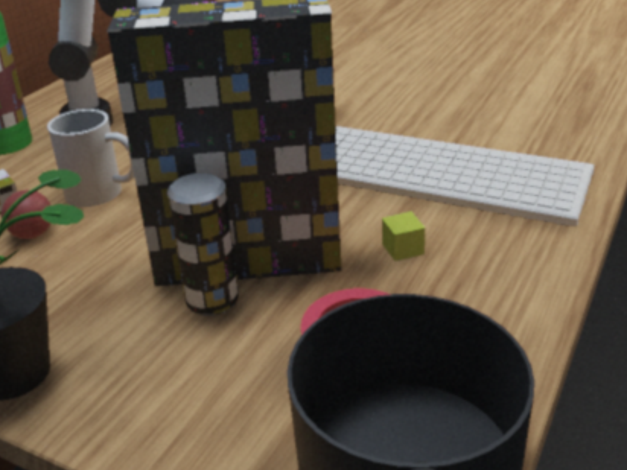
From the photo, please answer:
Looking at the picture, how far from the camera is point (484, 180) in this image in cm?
92.6

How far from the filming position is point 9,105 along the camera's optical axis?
105.9 cm

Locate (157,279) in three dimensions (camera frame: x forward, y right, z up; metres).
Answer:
(0.804, -0.161, -0.045)

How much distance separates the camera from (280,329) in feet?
2.442

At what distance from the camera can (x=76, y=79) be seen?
1078 millimetres

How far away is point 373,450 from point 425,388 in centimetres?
8.0

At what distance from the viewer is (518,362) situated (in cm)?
57.3

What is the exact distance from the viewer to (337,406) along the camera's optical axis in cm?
65.4

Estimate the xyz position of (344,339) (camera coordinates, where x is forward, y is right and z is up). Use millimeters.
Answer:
(632, 25, -83)

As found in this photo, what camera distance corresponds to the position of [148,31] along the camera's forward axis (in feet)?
2.168

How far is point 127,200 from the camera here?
963 mm

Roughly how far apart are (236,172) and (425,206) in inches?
10.59

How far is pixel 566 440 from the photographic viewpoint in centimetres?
160.1

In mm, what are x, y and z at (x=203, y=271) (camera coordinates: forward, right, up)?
(732, -103, -34)
